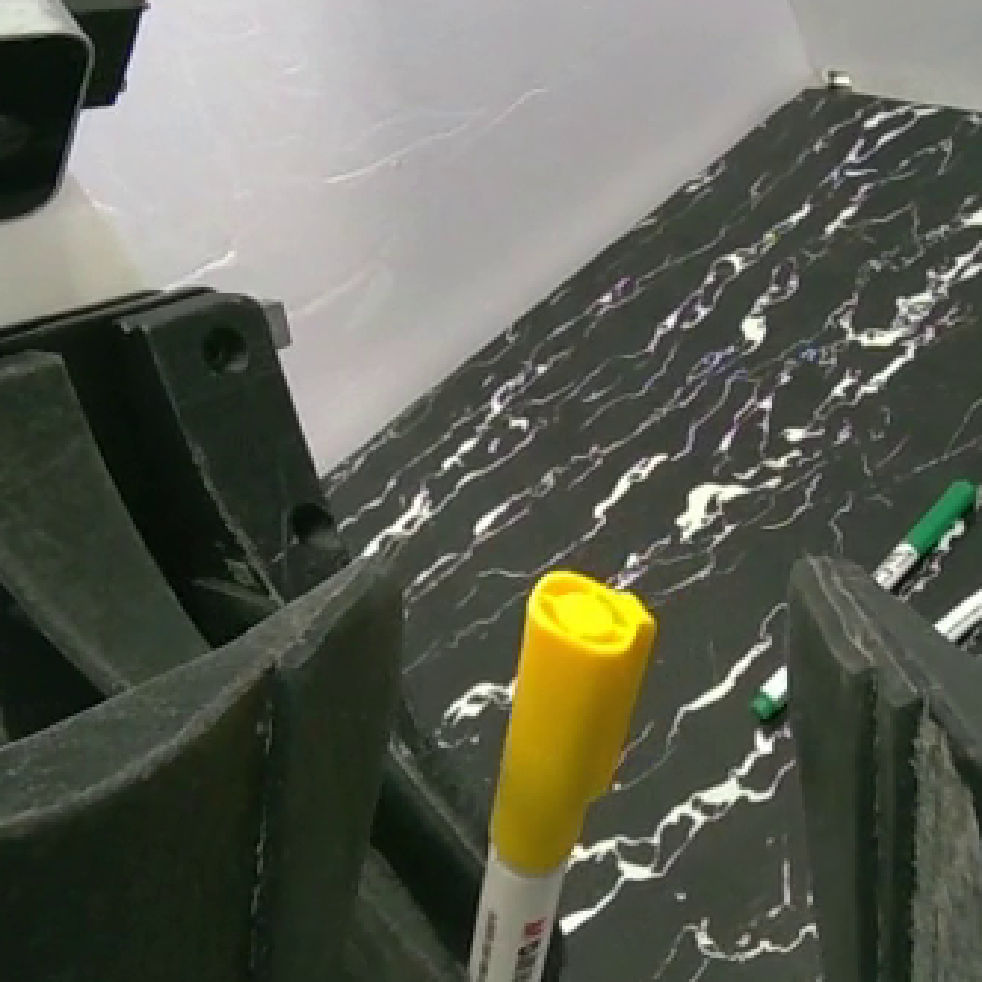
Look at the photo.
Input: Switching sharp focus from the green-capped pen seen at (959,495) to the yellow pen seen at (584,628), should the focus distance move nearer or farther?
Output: Nearer.
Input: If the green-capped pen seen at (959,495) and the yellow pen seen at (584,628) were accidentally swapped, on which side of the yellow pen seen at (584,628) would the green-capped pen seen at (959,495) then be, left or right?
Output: Left.
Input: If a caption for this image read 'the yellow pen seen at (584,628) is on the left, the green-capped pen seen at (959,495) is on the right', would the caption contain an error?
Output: No.
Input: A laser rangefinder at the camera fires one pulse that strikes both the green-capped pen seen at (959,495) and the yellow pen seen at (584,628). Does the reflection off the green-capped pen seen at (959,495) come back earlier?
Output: No.
